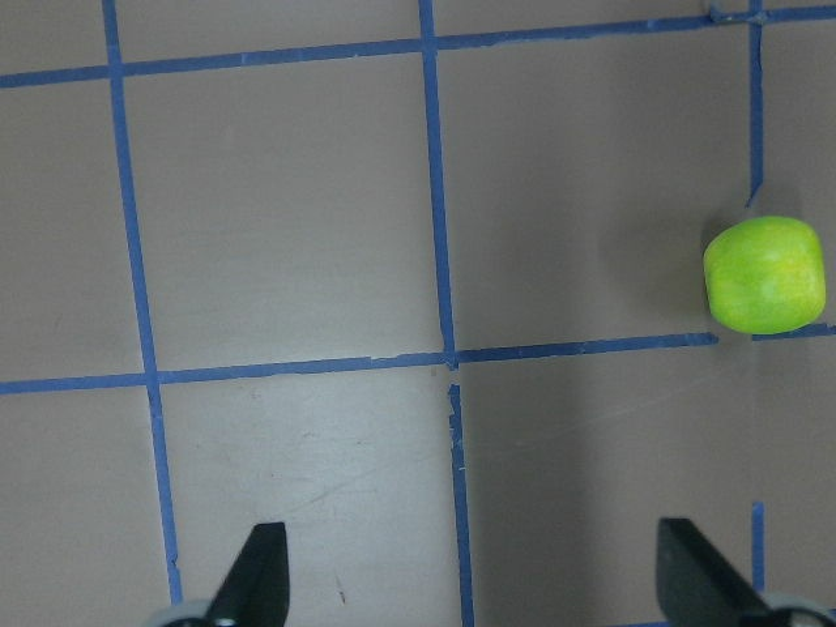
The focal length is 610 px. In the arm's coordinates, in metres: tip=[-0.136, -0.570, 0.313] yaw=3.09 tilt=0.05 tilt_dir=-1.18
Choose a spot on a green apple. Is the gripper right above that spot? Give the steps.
Green apple: pixel (764, 264)
Spot straight below the gripper: (450, 362)
Error right in the image ≈ 0.211 m
Error up in the image ≈ 0.070 m
Image right, in the arm's axes = (cos(yaw), sin(yaw)) = (cos(3.09), sin(3.09)) = (-0.999, 0.052)
Image up, in the arm's axes = (-sin(yaw), cos(yaw)) = (-0.052, -0.999)
Move = error right × image right + error up × image up = 0.211 × (-0.999, 0.052) + 0.070 × (-0.052, -0.999) = (-0.214, -0.059) m
New position = tip + move = (-0.136, -0.570) + (-0.214, -0.059) = (-0.350, -0.629) m
Length of the move = √((-0.214)² + (-0.059)²) = 0.222 m
Lined up (within 0.02 m)? 0.222 ≥ 0.02, so no
